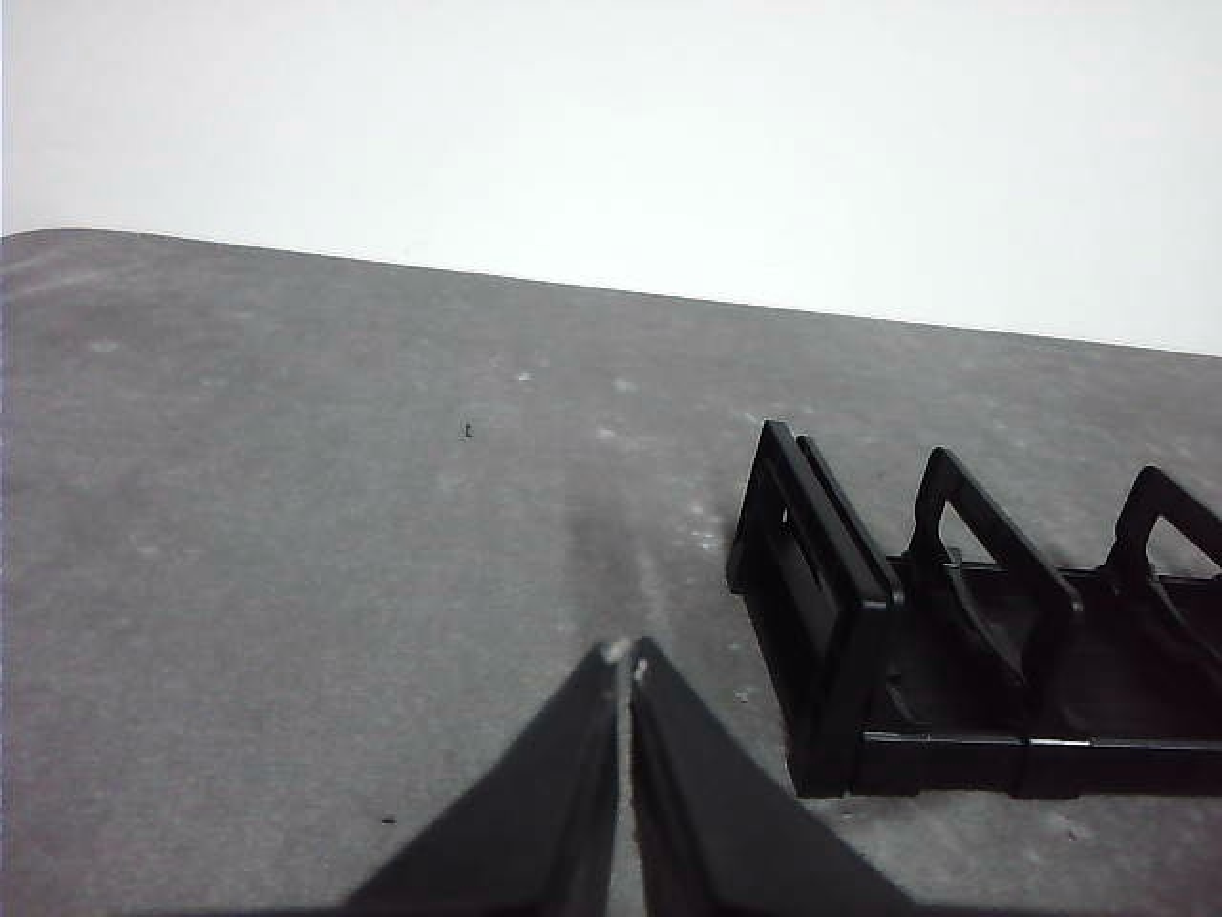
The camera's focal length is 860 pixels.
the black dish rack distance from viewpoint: 338 mm
